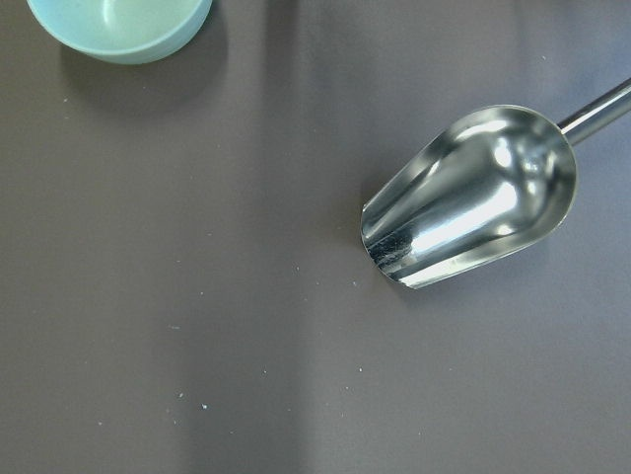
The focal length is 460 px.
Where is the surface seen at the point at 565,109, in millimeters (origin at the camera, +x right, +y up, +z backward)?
(188, 95, -343)

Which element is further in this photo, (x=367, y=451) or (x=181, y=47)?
(x=181, y=47)

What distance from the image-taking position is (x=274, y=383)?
0.337 metres

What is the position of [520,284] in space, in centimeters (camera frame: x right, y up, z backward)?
(14.9, -3.6, -33.4)

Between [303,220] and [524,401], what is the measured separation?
207mm

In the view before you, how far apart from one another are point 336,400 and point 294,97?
0.758 feet

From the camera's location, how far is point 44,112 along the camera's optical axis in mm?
363

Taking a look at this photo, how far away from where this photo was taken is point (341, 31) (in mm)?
358

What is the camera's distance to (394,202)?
0.325 metres

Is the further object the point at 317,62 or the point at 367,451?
the point at 317,62

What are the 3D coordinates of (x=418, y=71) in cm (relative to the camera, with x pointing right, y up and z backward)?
(7.8, 12.6, -35.2)

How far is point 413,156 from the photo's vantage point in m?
0.347

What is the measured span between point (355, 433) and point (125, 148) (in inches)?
10.92

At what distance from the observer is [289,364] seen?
1.107 ft

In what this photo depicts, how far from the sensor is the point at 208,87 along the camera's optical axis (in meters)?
0.359

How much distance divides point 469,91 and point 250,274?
0.217 metres

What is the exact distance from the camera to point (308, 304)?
0.341 m

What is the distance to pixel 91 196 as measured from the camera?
13.99 inches

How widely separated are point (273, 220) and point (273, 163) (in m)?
0.044

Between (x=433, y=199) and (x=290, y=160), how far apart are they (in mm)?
111
